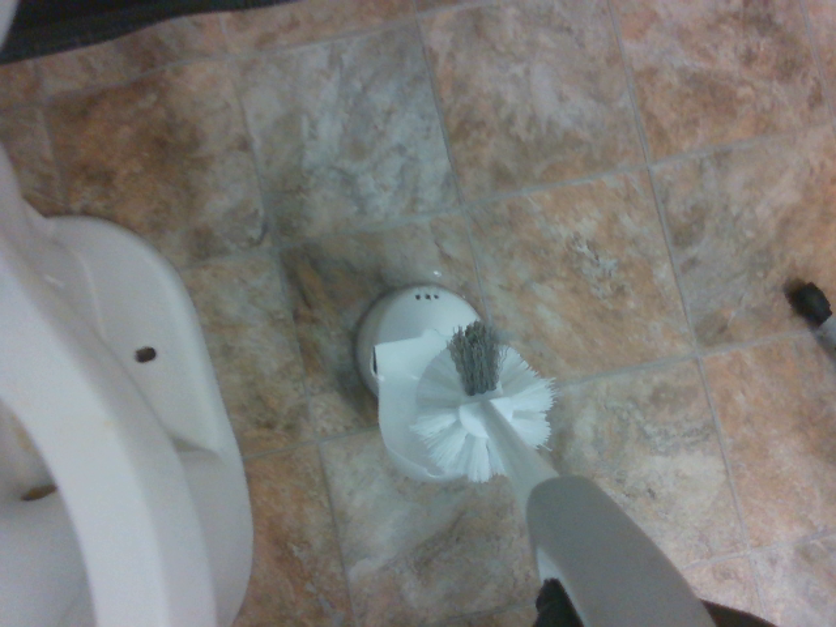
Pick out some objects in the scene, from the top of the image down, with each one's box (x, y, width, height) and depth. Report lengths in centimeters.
white toilet: [0, 149, 252, 478], 42.7 cm
white toilet brush holder: [355, 285, 124, 197], 62.9 cm

